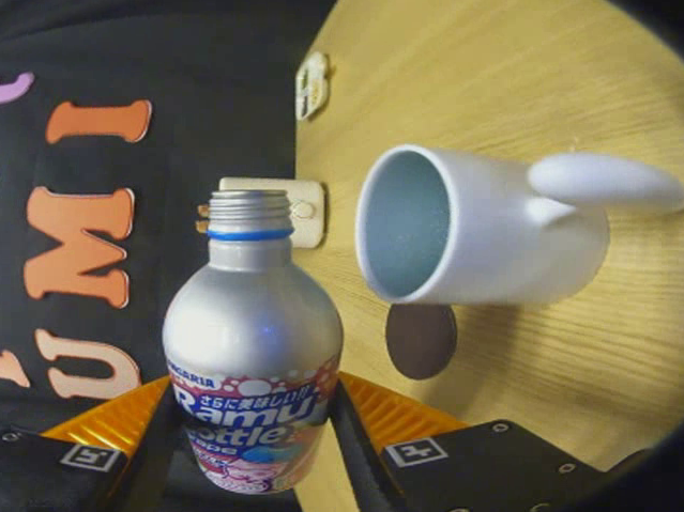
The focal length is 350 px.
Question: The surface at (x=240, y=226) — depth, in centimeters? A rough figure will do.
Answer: around 10 centimeters

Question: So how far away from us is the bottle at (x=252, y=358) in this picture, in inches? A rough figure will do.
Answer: around 4 inches

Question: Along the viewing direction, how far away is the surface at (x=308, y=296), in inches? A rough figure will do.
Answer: around 4 inches

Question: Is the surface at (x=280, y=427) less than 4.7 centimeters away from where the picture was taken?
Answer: no

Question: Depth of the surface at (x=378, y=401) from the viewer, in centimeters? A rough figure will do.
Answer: around 12 centimeters

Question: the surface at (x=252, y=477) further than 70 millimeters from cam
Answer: yes

